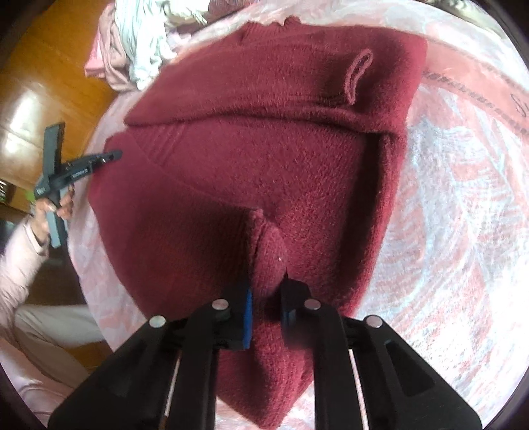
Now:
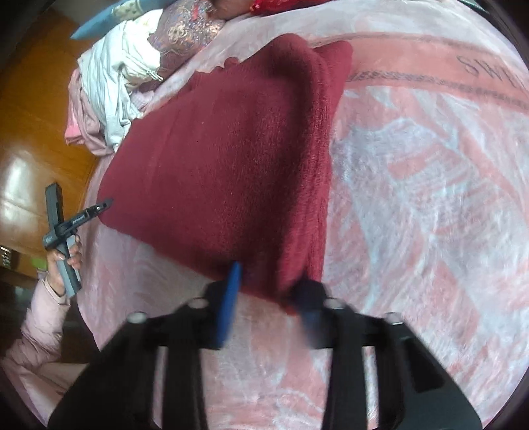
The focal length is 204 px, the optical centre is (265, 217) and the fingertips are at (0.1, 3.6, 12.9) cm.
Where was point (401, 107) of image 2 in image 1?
[465, 117]
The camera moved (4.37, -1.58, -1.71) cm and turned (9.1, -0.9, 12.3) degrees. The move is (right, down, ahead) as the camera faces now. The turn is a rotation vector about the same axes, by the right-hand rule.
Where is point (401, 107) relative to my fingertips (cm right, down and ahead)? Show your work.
Same point in image 1: (465, 117)
Lens distortion: too large to triangulate
Depth by eye: about 12.6 cm
Right of the camera: about 11.6 cm
Down from the camera: about -9.4 cm
Offset = (right, down, depth) - fingertips = (11.6, -9.4, 12.6) - (0.1, 3.6, 12.9) = (11.5, -13.0, -0.3) cm
Between the fingers? no
